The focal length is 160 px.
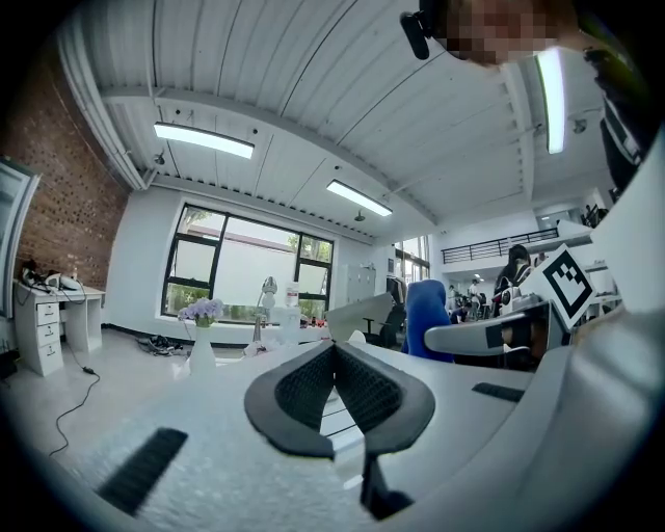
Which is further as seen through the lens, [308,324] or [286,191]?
[308,324]

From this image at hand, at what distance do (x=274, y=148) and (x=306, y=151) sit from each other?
0.412 metres

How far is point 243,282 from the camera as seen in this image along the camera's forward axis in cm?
291.7

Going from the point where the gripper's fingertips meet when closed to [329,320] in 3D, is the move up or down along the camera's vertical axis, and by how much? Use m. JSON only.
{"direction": "down", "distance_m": 0.995}

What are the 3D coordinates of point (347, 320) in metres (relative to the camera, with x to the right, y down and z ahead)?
(0.296, 1.103, 2.859)

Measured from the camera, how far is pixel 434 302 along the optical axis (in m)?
0.146

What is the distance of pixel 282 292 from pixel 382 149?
125.01 inches

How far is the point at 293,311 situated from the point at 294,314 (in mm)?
60

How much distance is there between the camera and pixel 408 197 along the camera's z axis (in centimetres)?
239.9

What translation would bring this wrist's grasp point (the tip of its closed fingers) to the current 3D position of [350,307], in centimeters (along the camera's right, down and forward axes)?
(36.6, 83.8, 293.9)

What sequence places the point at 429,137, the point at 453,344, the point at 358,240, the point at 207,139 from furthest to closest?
the point at 358,240
the point at 429,137
the point at 207,139
the point at 453,344

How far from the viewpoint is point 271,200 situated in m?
2.937

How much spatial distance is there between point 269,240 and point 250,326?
1.853m

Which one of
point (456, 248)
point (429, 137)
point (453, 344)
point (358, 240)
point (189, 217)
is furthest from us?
point (456, 248)

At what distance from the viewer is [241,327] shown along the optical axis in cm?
253.0

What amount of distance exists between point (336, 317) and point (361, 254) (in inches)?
81.28

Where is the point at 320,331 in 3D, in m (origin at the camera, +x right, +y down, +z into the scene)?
(-0.245, 1.506, 3.220)

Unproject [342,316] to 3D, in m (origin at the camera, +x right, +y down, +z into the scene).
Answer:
(0.197, 1.021, 2.867)

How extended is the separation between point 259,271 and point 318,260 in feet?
4.757

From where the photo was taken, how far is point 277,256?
339.3cm

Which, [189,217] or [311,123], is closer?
[311,123]

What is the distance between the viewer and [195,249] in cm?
246.1

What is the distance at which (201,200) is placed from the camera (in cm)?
233.9

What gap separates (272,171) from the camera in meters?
2.152

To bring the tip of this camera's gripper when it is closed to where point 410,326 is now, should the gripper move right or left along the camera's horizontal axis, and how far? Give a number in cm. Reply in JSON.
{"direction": "right", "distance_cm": 7.5}

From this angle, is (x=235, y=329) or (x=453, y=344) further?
(x=235, y=329)

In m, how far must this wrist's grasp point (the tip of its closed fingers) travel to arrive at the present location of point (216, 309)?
0.579
